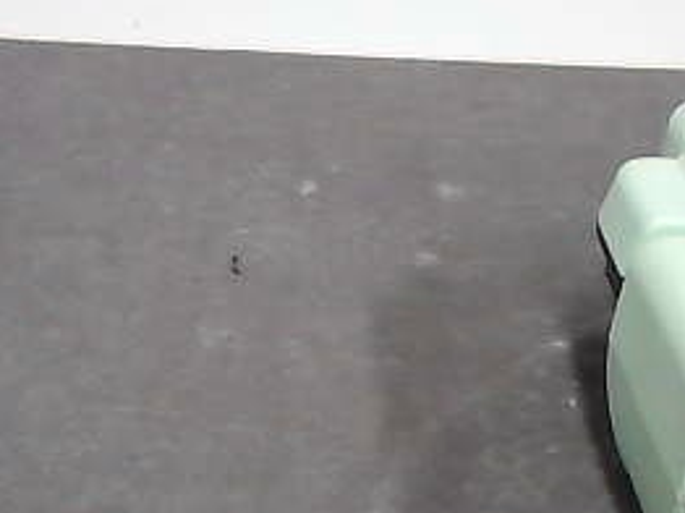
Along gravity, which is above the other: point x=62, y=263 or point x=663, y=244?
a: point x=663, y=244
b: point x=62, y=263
a

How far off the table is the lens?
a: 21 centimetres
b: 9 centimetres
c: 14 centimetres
a

